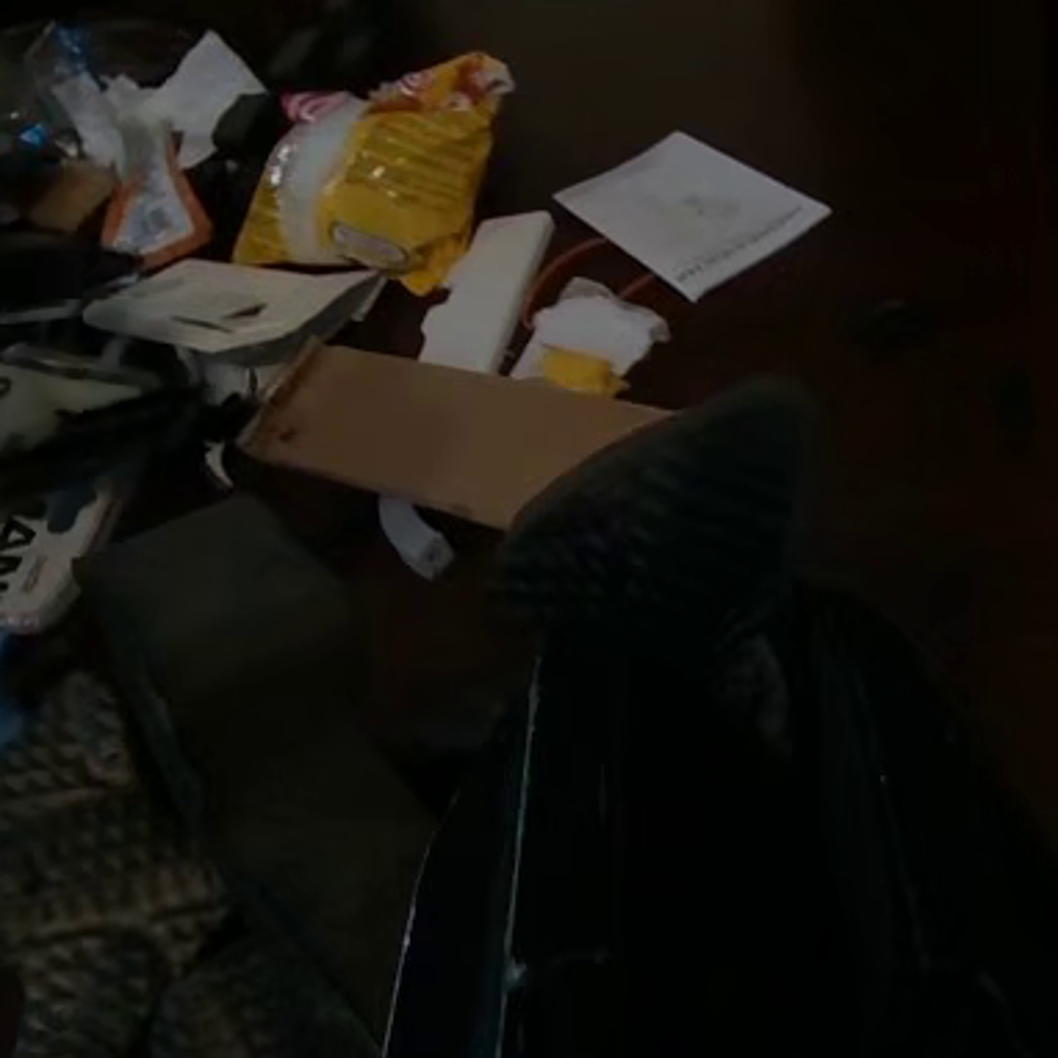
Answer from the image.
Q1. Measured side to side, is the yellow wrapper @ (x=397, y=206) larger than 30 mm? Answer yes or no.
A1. Yes.

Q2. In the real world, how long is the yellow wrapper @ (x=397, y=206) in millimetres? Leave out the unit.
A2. 78

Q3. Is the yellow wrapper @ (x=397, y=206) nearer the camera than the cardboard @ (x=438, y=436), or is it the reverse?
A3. cardboard

